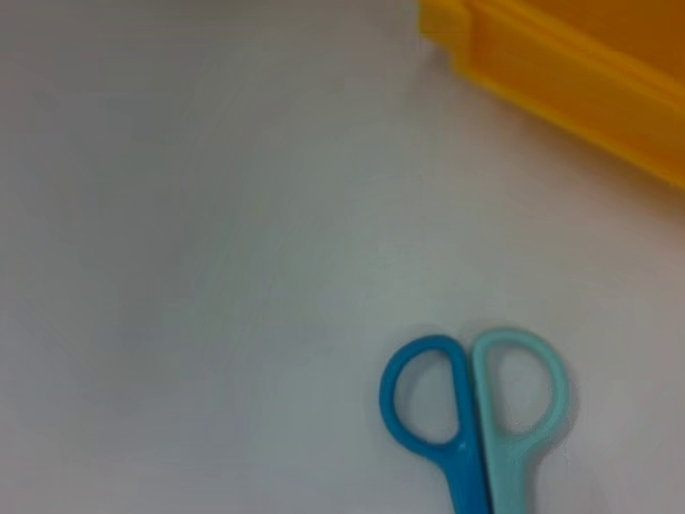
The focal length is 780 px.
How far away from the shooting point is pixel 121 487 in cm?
22.5

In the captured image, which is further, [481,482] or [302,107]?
[302,107]

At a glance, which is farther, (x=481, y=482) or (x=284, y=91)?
(x=284, y=91)

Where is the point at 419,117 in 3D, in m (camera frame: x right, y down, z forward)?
(0.024, -0.043, 0.240)

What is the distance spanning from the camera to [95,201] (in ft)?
0.787

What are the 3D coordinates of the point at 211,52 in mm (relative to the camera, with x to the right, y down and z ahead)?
(-41, -64, 246)

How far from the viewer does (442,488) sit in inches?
8.68

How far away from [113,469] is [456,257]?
118mm

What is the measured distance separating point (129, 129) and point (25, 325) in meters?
0.067

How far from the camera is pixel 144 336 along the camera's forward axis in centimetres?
23.2

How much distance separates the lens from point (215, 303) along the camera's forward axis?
0.233m

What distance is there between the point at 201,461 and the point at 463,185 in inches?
4.43

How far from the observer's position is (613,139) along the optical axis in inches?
8.02

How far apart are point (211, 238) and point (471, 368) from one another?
87 millimetres

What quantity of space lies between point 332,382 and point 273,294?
3.1cm

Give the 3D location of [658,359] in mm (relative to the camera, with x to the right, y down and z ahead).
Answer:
(91, 29, 224)

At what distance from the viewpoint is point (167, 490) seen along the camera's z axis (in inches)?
8.82

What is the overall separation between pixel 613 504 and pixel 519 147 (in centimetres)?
10.7

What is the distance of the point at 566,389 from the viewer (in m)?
0.219

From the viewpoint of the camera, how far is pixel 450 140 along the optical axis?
0.780ft
